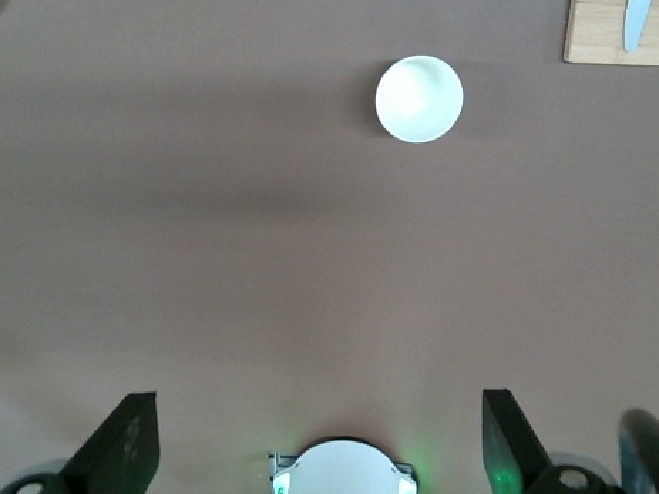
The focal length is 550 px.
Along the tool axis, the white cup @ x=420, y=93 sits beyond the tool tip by 406mm.
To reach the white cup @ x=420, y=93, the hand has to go right.
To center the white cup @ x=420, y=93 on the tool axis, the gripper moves 79mm to the right and 120mm up.
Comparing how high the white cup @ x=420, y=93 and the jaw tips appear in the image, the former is higher.
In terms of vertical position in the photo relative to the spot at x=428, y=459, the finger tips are further up.
